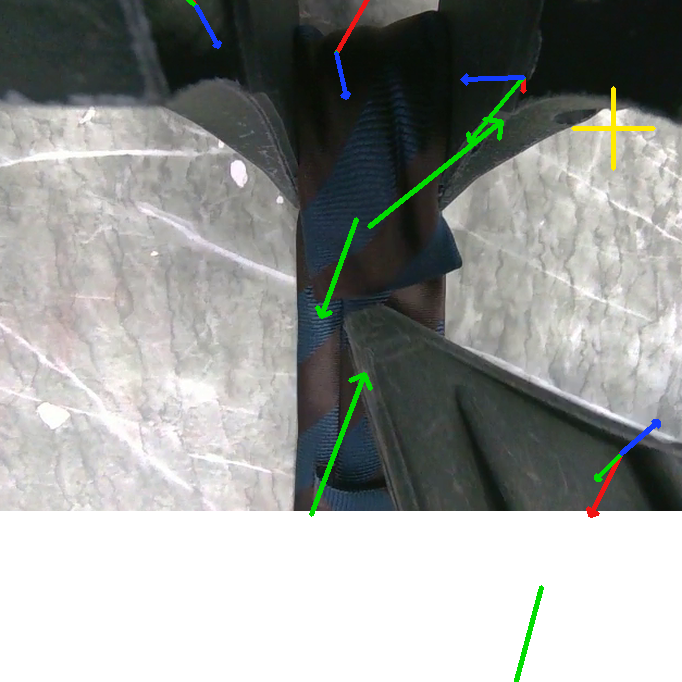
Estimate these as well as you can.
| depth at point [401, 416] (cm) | 10.6 |
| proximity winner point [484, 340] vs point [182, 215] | point [182, 215] |
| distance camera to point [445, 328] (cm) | 17.6 |
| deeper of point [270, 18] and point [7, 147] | point [7, 147] |
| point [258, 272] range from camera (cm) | 16.0 |
